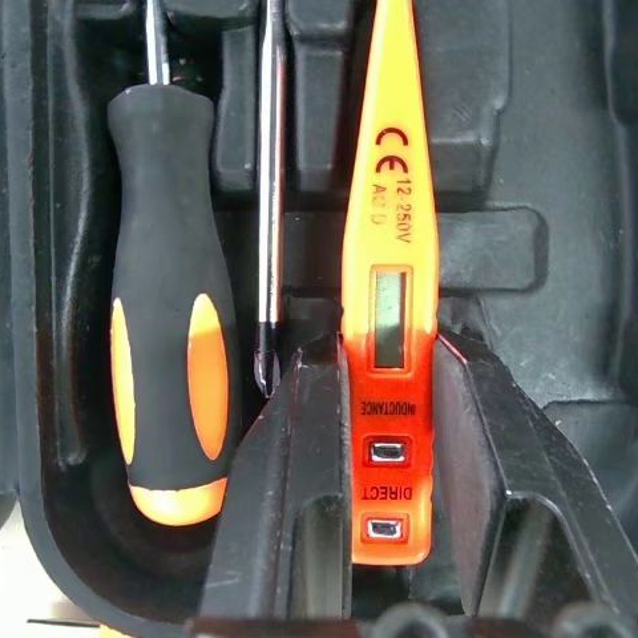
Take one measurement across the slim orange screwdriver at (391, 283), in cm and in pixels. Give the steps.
Actual size ≈ 1.7 cm
Opposite edges: (340, 283), (439, 283)
Size in the image = 439 - 340 = 99 px
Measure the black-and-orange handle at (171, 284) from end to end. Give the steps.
Actual size ≈ 8.3 cm
Opposite edges: (162, 84), (183, 526)
Size in the image = sqrt((183 - 162)^2 + (526 - 84)^2) = 442 px
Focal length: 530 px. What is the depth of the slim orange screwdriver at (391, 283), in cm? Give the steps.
Distance from the camera = focal length * actual size / size in the image = 530 * 1.7 / 99 = 9.1 cm
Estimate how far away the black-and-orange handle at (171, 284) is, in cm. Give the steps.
Distance from the camera = focal length * actual size / size in the image = 530 * 8.3 / 442 = 10.0 cm
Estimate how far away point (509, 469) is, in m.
0.062
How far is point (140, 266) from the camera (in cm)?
9.6
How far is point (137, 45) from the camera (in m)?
0.103
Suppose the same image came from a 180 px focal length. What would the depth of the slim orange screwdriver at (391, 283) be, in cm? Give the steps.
Distance from the camera = focal length * actual size / size in the image = 180 * 1.7 / 99 = 3.1 cm
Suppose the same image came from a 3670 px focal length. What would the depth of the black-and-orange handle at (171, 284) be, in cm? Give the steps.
Distance from the camera = focal length * actual size / size in the image = 3670 * 8.3 / 442 = 68.9 cm
